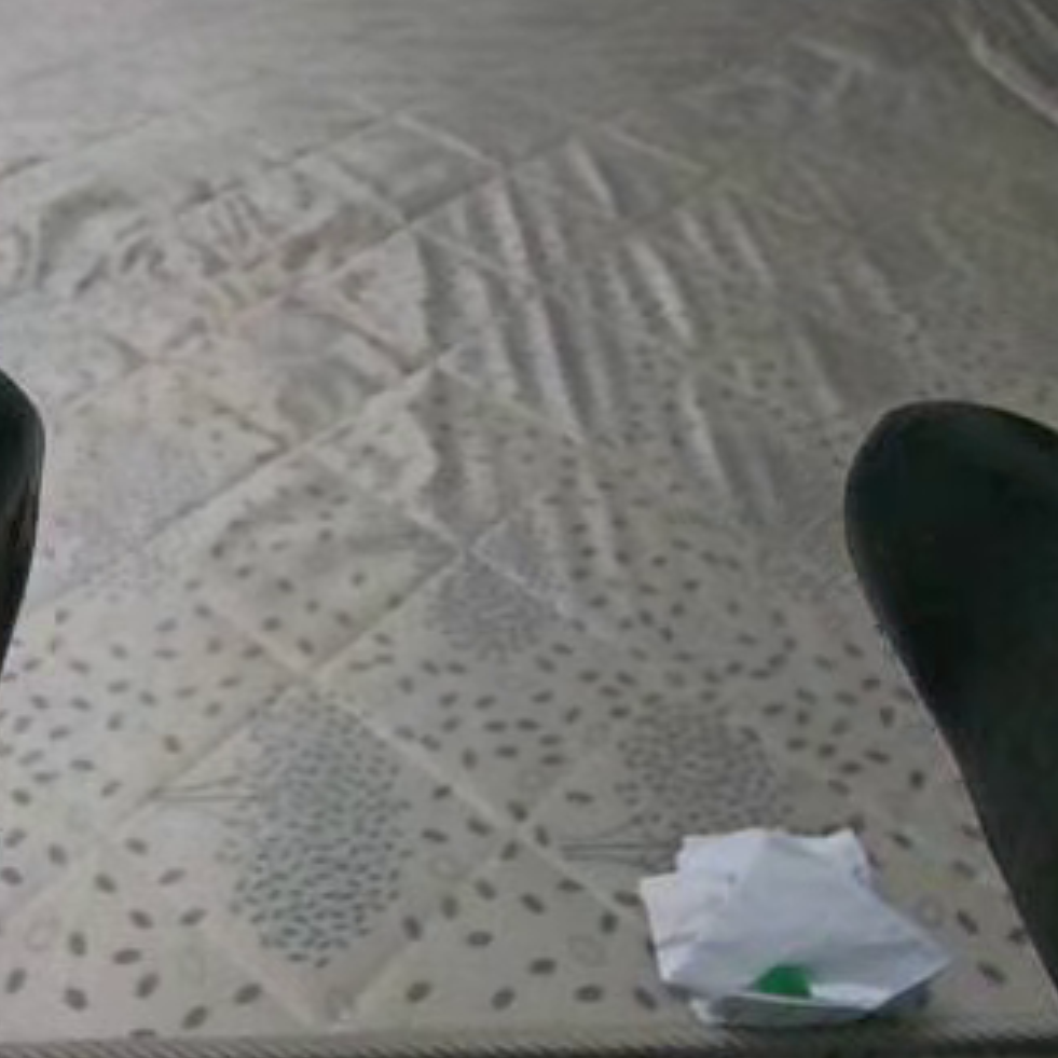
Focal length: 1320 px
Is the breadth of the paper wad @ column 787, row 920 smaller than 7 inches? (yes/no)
Yes.
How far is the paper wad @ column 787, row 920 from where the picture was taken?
About 17.1 inches.
